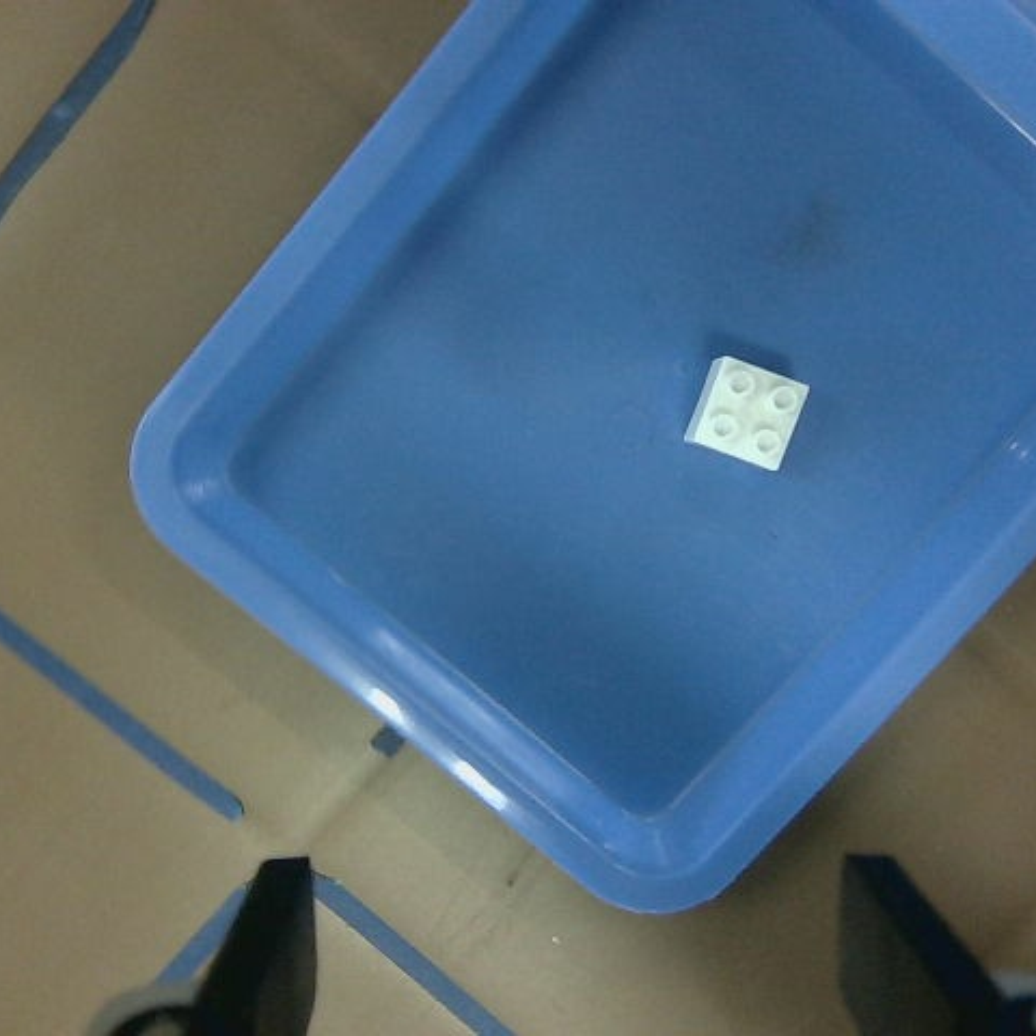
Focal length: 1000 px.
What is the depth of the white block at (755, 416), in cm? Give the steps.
Real size: about 3.4 cm
Opposite edges: (701, 396), (792, 430)
Size in the image = sqrt((792 - 701)^2 + (430 - 396)^2) = 97 px
Distance from the camera = focal length * real size / size in the image = 1000 * 3.4 / 97 = 35.1 cm
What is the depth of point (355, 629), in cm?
36.4
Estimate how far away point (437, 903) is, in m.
0.393
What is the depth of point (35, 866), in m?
0.390
